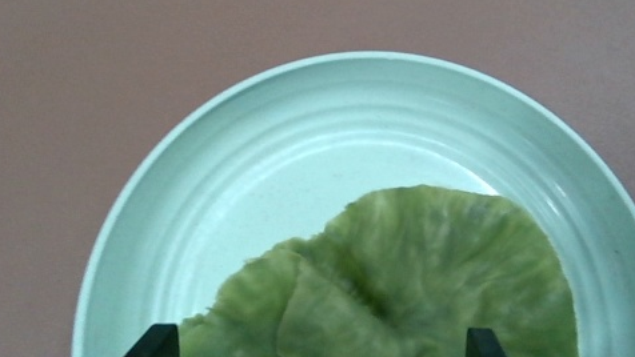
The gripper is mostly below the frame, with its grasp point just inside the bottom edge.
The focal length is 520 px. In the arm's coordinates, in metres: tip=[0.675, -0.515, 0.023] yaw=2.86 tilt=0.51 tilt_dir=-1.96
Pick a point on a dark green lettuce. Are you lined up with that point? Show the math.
Dark green lettuce: pixel (418, 329)
Going straight down, the gripper lands at: (322, 356)
Offset right in the image ≈ 0.033 m
Offset up in the image ≈ 0.008 m
Image right, in the arm's axes = (cos(yaw), sin(yaw)) = (cos(2.86), sin(2.86)) = (-0.961, 0.278)
Image up, in the arm's axes = (-sin(yaw), cos(yaw)) = (-0.278, -0.961)
Move = offset right × image right + offset up × image up = 0.033 × (-0.961, 0.278) + 0.008 × (-0.278, -0.961) = (-0.034, 0.001) m
Target = tip + move = (0.675, -0.515) + (-0.034, 0.001) = (0.641, -0.514) m
Length of the move = √((-0.034)² + 0.001²) = 0.034 m
Lined up (within 0.02 m)? 0.034 ≥ 0.02, so no
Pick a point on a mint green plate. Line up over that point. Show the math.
Mint green plate: pixel (191, 181)
Going straight down, the gripper lands at: (322, 356)
Offset right in the image ≈ -0.049 m
Offset up in the image ≈ 0.062 m
Image right, in the arm's axes = (cos(yaw), sin(yaw)) = (cos(2.86), sin(2.86)) = (-0.961, 0.278)
Image up, in the arm's axes = (-sin(yaw), cos(yaw)) = (-0.278, -0.961)
Move = offset right × image right + offset up × image up = -0.049 × (-0.961, 0.278) + 0.062 × (-0.278, -0.961) = (0.030, -0.073) m
Target = tip + move = (0.675, -0.515) + (0.030, -0.073) = (0.705, -0.588) m
Length of the move = √(0.030² + (-0.073)²) = 0.079 m
Lined up before moving (within 0.02 m)? 0.079 ≥ 0.02, so no
